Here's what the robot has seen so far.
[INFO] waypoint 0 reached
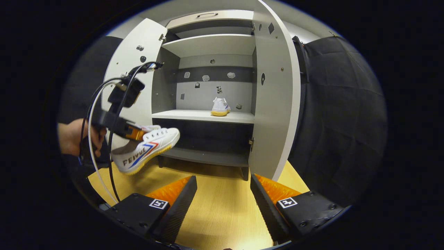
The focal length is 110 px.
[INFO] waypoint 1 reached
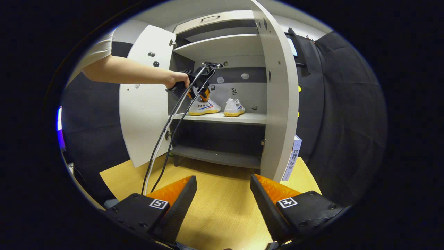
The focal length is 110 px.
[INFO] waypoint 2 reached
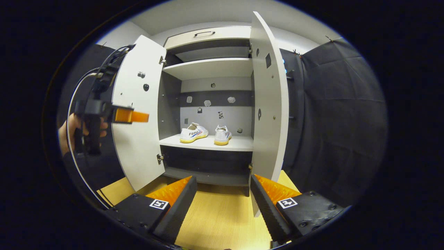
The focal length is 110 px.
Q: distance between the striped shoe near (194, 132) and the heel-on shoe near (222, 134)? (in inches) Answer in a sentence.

The real-world distance between the striped shoe near (194, 132) and the heel-on shoe near (222, 134) is approximately 6.3 in.

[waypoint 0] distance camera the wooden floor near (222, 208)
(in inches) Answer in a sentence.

Relative to the camera, the wooden floor near (222, 208) sits at a depth of 12.1 in.

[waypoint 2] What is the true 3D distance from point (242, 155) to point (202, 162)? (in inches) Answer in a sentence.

Point (242, 155) and point (202, 162) are 11.2 in apart.

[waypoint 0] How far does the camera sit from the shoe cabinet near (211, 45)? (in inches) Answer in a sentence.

The range from the camera to the shoe cabinet near (211, 45) is 18.1 in.

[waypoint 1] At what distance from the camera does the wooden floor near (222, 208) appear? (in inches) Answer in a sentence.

The camera's distance to the wooden floor near (222, 208) comes out to 12.1 in.

